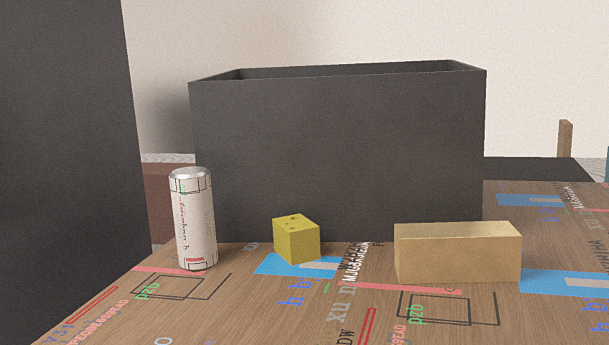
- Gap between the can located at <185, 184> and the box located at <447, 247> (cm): 23.9
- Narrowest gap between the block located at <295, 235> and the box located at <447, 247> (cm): 10.2
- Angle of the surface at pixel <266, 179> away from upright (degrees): 0
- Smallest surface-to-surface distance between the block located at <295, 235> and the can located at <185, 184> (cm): 8.3
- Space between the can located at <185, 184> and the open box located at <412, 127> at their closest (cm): 5.3
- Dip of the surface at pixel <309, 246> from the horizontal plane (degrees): 90
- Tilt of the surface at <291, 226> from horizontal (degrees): 1
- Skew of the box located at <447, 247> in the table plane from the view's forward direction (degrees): 86
